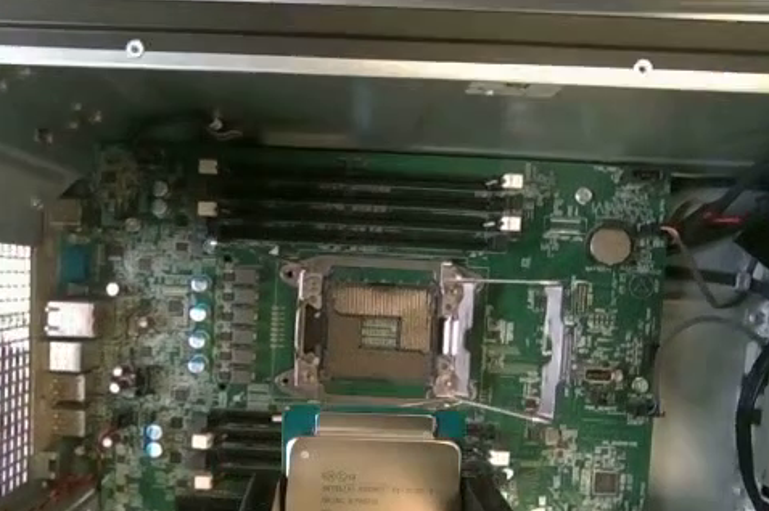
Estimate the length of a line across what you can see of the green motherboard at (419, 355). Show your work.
Real span ~ 28.5 cm
Edge pixels: (101, 350), (651, 359)
Span in the image = sqrt((651 - 101)**2 + (359 - 350)**2) = 550 px
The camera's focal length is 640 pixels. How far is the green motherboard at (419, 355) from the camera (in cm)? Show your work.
Distance from the camera = focal length * real span / span in the image = 640 * 28.5 / 550 = 33.2 cm
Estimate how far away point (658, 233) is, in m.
0.32
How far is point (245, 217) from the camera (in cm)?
32.3
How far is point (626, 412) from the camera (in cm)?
32.4
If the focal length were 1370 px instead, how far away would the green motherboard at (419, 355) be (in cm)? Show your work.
Distance from the camera = focal length * real span / span in the image = 1370 * 28.5 / 550 = 71.0 cm
